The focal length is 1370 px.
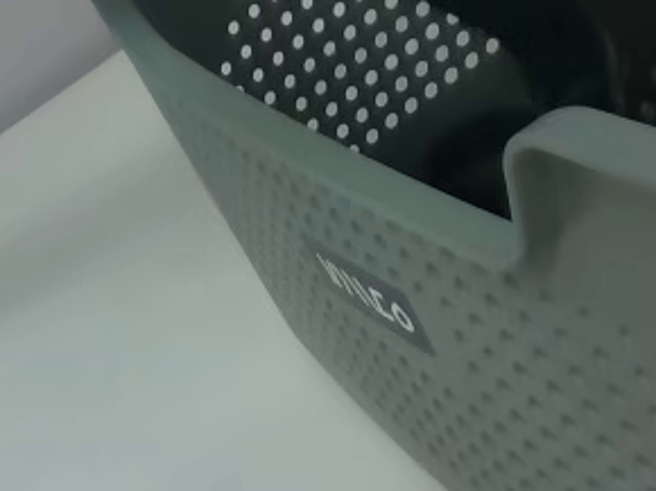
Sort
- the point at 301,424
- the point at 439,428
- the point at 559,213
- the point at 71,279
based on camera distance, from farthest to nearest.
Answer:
the point at 71,279
the point at 301,424
the point at 439,428
the point at 559,213

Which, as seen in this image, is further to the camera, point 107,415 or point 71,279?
point 71,279

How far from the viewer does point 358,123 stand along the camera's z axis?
532 millimetres

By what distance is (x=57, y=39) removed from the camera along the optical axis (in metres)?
0.80

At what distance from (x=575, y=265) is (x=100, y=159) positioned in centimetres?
49.1

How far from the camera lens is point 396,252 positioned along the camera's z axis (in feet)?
1.02

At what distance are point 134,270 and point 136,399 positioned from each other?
8.8 cm

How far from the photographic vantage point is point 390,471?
44.8 cm

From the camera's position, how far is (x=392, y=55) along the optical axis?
1.736ft

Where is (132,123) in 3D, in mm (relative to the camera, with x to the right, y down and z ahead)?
(-102, -64, 715)

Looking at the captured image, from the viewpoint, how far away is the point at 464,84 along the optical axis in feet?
1.79

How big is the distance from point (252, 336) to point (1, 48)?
0.33 metres

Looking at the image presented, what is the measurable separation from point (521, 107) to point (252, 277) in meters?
0.12

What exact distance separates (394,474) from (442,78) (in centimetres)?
17.0

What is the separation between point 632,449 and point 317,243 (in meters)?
0.11

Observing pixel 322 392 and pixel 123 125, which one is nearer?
pixel 322 392

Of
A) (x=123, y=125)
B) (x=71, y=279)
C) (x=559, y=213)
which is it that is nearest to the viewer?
(x=559, y=213)

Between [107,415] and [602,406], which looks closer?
[602,406]

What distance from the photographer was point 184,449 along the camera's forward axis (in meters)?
0.50

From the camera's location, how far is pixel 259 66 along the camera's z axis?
1.650 ft

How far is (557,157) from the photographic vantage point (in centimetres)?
20.9

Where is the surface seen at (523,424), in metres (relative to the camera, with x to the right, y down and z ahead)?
(0.044, 0.041, 0.317)

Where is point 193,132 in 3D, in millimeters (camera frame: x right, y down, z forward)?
(-40, -34, 410)
